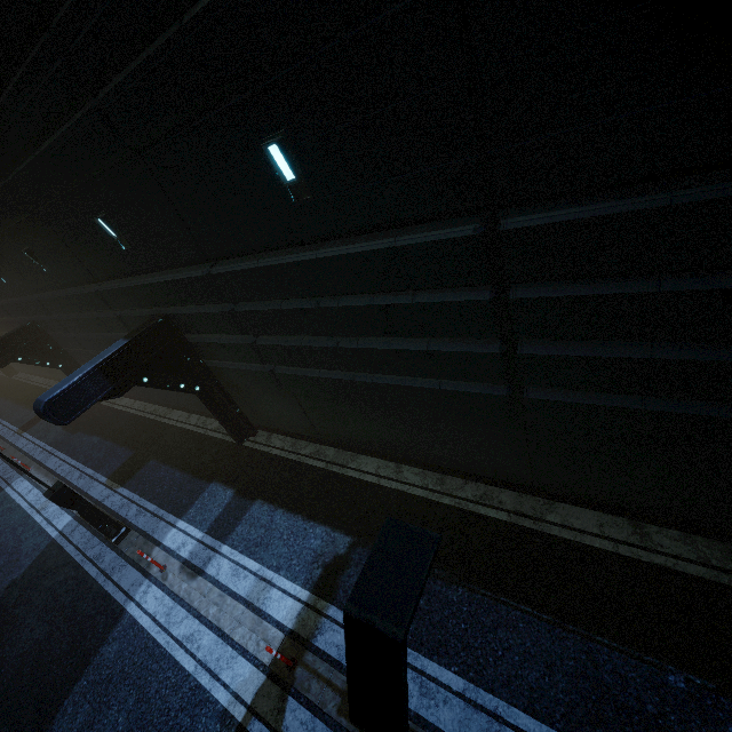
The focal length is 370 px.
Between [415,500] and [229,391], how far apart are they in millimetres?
7147

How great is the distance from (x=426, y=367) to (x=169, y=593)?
848cm

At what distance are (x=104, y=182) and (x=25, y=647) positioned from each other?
1150 cm

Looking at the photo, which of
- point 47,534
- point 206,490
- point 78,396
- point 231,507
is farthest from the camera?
point 47,534

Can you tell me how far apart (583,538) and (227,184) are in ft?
29.5

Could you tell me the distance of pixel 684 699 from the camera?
16.2 feet

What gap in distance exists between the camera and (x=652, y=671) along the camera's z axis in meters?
5.23

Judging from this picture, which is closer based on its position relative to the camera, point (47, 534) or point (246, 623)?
point (246, 623)

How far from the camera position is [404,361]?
22.2 ft

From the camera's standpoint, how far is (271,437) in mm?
12266

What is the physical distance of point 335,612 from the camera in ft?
24.0

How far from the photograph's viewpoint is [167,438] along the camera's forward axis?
47.4 ft

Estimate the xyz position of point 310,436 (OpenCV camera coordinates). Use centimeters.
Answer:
(-174, 221, 1151)

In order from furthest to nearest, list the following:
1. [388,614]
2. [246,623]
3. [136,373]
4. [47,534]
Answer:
[47,534]
[136,373]
[246,623]
[388,614]

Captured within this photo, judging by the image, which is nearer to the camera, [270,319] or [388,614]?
[388,614]

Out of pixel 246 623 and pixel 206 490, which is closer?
pixel 246 623

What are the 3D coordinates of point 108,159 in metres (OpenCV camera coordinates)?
(-4.88, -3.91, 6.93)

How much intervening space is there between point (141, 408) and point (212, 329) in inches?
420

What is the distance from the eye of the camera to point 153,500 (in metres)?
11.9

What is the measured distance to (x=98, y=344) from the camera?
14836mm

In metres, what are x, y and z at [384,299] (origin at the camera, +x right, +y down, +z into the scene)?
(0.31, -1.10, 6.03)

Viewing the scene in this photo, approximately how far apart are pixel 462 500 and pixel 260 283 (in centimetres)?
638

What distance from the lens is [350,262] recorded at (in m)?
5.78
